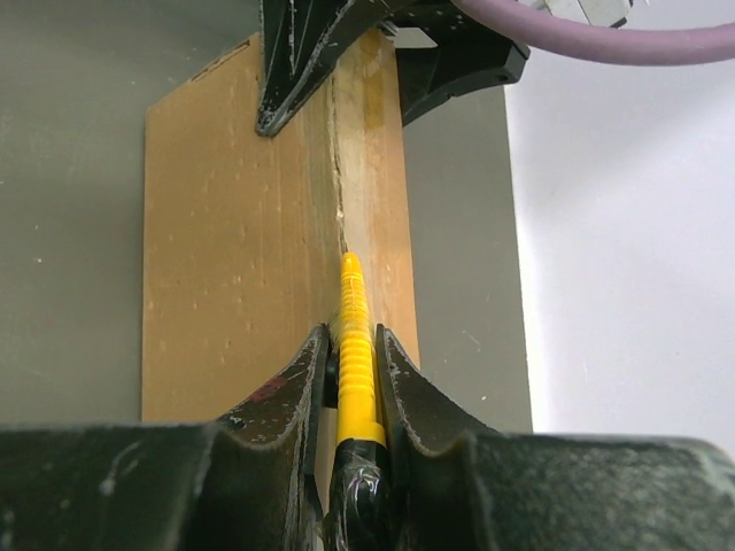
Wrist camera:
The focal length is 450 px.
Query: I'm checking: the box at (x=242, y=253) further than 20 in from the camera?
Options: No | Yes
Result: No
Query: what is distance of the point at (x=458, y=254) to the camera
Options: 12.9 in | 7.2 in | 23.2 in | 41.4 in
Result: 23.2 in
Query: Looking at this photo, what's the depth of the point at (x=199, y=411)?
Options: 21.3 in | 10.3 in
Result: 10.3 in
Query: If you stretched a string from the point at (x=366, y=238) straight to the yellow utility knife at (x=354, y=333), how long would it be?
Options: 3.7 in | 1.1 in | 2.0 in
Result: 3.7 in
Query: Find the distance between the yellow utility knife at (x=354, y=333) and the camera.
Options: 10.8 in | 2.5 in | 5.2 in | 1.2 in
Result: 5.2 in
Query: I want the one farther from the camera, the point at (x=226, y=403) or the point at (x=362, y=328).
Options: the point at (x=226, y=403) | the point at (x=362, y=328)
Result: the point at (x=226, y=403)
